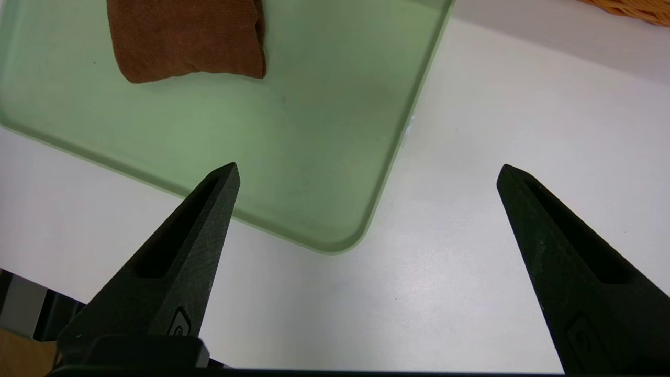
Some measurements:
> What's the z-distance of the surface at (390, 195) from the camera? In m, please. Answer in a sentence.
In camera coordinates, the surface at (390, 195) has a depth of 0.300 metres.
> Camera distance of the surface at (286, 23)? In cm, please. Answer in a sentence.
The camera sees the surface at (286, 23) at a depth of 29.7 centimetres.
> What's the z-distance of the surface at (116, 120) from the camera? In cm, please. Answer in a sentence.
The surface at (116, 120) sits 31.7 centimetres from the camera.
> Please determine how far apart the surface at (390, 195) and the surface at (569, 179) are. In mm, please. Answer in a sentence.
From the surface at (390, 195) to the surface at (569, 179) it is 151 millimetres.
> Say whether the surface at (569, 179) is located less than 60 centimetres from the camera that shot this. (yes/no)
Yes.
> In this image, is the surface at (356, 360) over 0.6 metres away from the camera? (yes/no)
No.
